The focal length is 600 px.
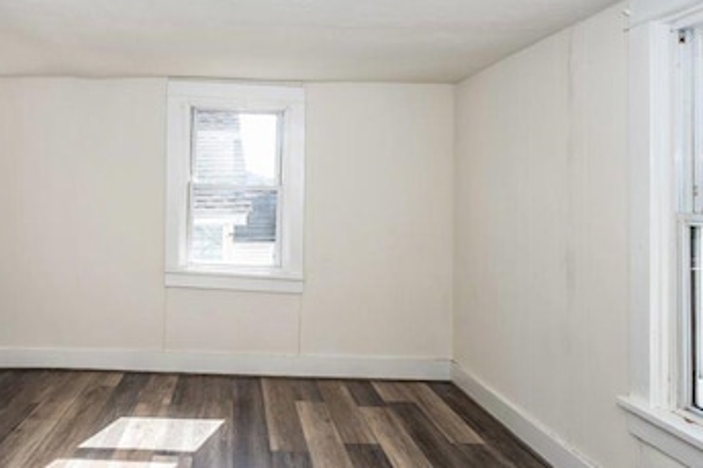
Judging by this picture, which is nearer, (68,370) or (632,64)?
(632,64)

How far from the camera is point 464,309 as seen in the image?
4.56m

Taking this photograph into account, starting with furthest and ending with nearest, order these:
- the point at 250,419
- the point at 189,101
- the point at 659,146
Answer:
the point at 189,101
the point at 250,419
the point at 659,146

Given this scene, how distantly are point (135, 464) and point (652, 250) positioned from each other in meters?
2.46

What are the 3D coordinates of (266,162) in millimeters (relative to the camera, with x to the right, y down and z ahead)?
(-665, -549, 4515)

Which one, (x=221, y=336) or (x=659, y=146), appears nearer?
(x=659, y=146)

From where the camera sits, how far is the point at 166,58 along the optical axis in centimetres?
363

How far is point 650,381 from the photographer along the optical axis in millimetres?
2673

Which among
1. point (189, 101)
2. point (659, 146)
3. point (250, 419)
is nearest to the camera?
point (659, 146)

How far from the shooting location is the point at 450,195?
4.76 m

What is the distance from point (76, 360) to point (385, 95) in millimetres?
3077

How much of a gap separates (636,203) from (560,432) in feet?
4.16

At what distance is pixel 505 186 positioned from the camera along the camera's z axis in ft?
12.8

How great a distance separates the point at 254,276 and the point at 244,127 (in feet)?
3.73

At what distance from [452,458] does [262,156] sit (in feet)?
7.94

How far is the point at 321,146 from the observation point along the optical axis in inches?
179

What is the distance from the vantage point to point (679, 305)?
2672 mm

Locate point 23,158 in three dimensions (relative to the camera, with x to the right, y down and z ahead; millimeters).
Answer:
(-2466, -565, 4118)

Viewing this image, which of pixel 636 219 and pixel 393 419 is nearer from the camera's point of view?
pixel 636 219

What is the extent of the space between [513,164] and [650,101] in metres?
1.21

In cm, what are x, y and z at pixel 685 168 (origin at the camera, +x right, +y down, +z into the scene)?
(126, -26, 261)

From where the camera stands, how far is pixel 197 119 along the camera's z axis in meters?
4.40

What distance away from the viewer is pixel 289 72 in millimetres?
4133
